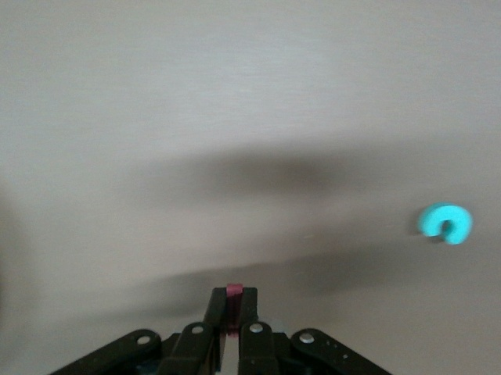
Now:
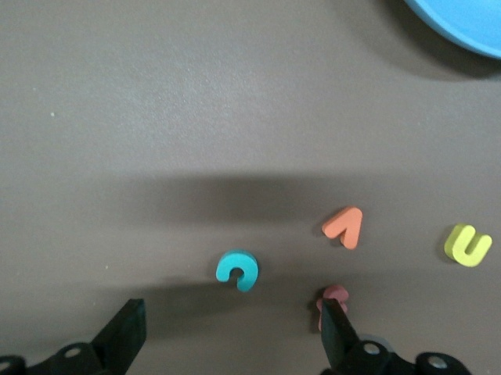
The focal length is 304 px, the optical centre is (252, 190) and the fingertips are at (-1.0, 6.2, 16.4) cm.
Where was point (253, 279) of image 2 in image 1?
[468, 228]
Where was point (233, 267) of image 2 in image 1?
[443, 220]
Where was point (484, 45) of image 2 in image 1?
out of view
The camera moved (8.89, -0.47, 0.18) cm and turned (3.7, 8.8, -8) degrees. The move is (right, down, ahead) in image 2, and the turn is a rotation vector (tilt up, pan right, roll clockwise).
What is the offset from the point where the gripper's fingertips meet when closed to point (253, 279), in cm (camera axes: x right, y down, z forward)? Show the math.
Match in image 1: (468, 228)
Lens distortion: small
Without the rotation = (468, 228) rotated by (-3.7, -8.8, 8) degrees = (399, 268)
Parallax in x = 399 - 253 = 146 px
Pixels from centre = 399 - 252 = 147 px
Depth = (focal length × move right - pixels from centre × move ahead) / parallax = (304 × 8.89 - 147 × 0.18) / 146 = (2702.56 - 26.46) / 146 = 2676.1 / 146 = 18.3 cm
Right of the camera = (x - centre x) × depth / focal length = (253 - 252) × 18.3 / 304 = 0.1 cm
Down from the camera = (y - centre y) × depth / focal length = (279 - 190) × 18.3 / 304 = 5.4 cm
Offset = (right, down, depth) - fingertips = (0.1, 5.4, 18.3) - (-1.0, 6.2, 16.4) = (1.1, -0.8, 1.9) cm
Would closing now pinch that exact spot? no
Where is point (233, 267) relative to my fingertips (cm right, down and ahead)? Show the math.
Match in image 1: (443, 220)
Lens distortion: small
Without the rotation = (443, 220) rotated by (-3.7, -8.8, 8) degrees = (378, 258)
Parallax in x = 378 - 233 = 145 px
Pixels from centre = 378 - 252 = 126 px
Depth = (focal length × move right - pixels from centre × move ahead) / parallax = (304 × 8.89 - 126 × 0.18) / 145 = (2702.56 - 22.68) / 145 = 2679.88 / 145 = 18.5 cm
Right of the camera = (x - centre x) × depth / focal length = (233 - 252) × 18.5 / 304 = -1.2 cm
Down from the camera = (y - centre y) × depth / focal length = (267 - 190) × 18.5 / 304 = 4.7 cm
Offset = (right, down, depth) - fingertips = (-1.2, 4.7, 18.5) - (-1.0, 6.2, 16.4) = (-0.2, -1.5, 2.1) cm
Would closing now pinch that exact spot? no
